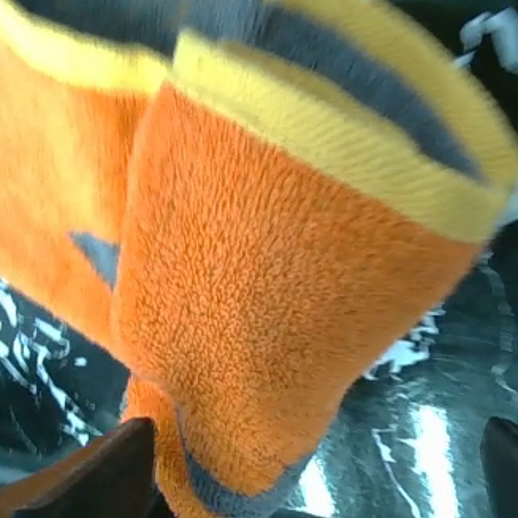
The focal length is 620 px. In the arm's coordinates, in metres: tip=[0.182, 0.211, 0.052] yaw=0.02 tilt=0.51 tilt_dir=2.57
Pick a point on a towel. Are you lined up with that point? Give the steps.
Towel: at (243, 197)
Where the gripper would land: (378, 347)
Error right in the picture ≈ -0.008 m
Error up in the picture ≈ 0.061 m
Picture right, in the arm's axes = (cos(yaw), sin(yaw)) = (cos(0.02), sin(0.02)) = (1.000, 0.020)
Picture up, in the arm's axes = (-sin(yaw), cos(yaw)) = (-0.020, 1.000)
Move = error right × picture right + error up × picture up = -0.008 × (1.000, 0.020) + 0.061 × (-0.020, 1.000) = (-0.009, 0.061) m
Target = tip + move = (0.182, 0.211) + (-0.009, 0.061) = (0.173, 0.272) m
Distance to move = √((-0.009)² + 0.061²) = 0.062 m
Lined up (within 0.02 m)? 0.062 ≥ 0.02, so no
